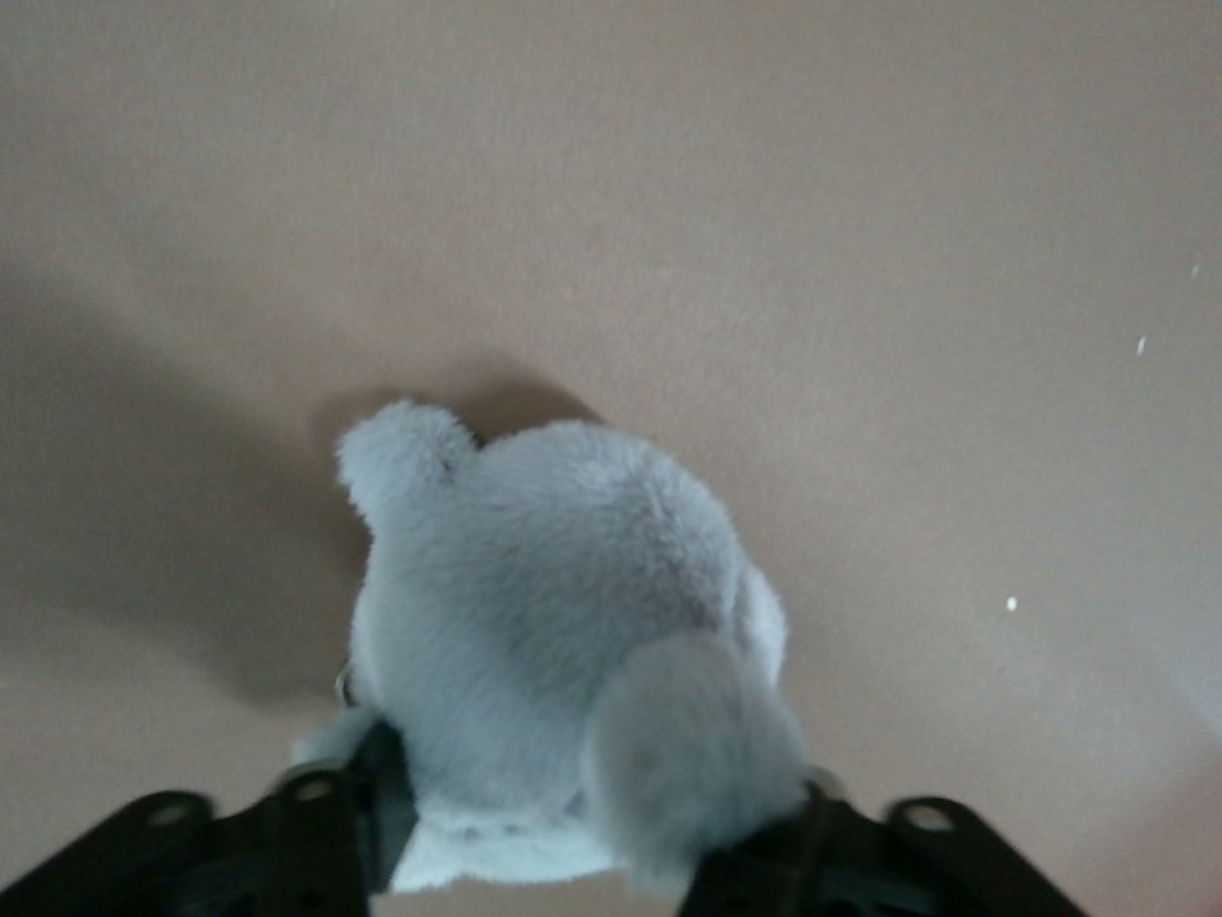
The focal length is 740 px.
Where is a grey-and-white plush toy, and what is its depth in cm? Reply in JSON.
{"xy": [569, 625], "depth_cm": 12.6}
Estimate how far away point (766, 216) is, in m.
0.162
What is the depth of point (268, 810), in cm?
11.1
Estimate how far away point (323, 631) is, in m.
0.166
